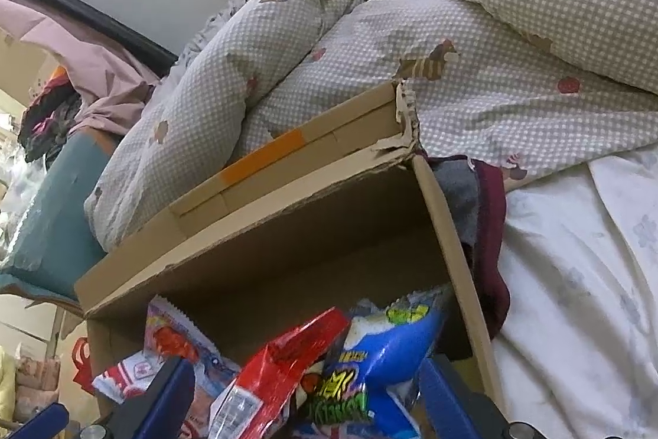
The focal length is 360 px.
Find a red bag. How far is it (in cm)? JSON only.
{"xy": [247, 409], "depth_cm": 16.4}
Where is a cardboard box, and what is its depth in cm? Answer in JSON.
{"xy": [365, 225], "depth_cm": 21.8}
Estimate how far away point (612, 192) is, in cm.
19.1
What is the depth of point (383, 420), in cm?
14.3
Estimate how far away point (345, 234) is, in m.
0.227
